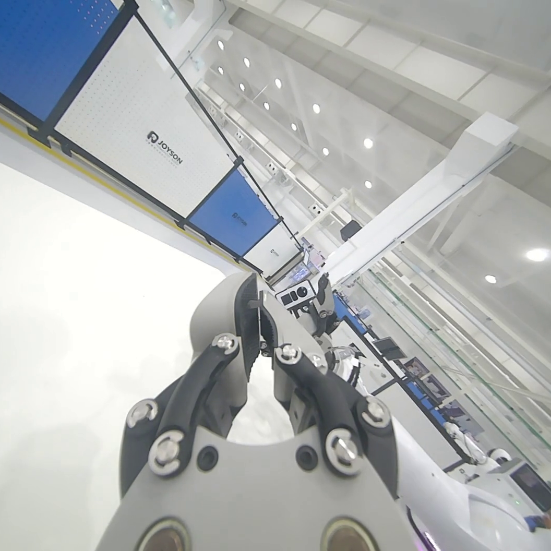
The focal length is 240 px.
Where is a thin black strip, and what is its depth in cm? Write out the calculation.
Pixel: (239, 159)
Edge pixels: (190, 218), (241, 157)
Size in pixels = sqrt((241 - 190)^2 + (218 - 157)^2) = 80 px
Real size ≈ 81.8 cm
Depth = focal length * real size / size in pixels = 240 * 81.8 / 80 = 245.4 cm
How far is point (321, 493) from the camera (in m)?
0.060
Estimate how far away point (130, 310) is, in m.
0.344
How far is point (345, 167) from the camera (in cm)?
521.0
